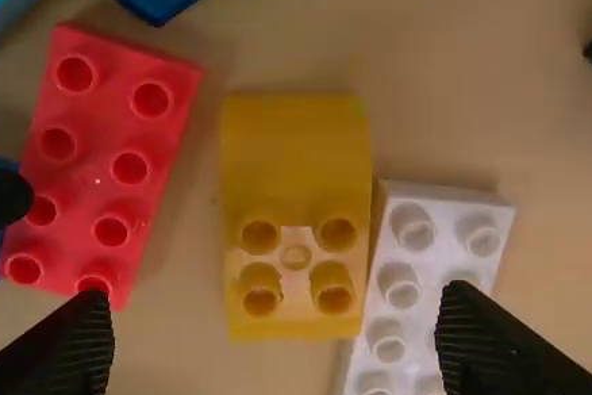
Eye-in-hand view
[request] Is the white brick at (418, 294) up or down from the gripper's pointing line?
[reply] down
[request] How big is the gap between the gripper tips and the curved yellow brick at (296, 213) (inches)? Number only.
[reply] 1
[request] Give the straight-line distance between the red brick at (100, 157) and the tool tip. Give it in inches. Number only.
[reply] 2
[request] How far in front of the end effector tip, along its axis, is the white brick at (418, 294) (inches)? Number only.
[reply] 1
